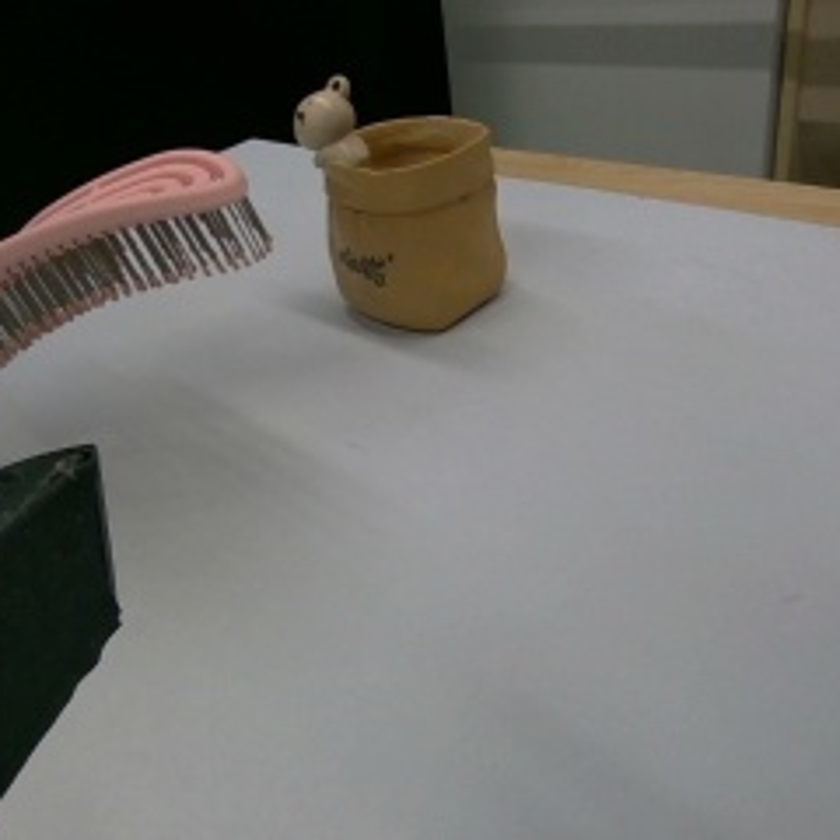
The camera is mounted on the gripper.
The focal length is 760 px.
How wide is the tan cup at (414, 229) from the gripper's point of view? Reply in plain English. Looks like 7.3 cm.
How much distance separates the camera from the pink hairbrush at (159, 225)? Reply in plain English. Its depth is about 22.9 cm.
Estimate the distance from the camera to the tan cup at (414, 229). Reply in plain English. The depth is 31.6 cm.
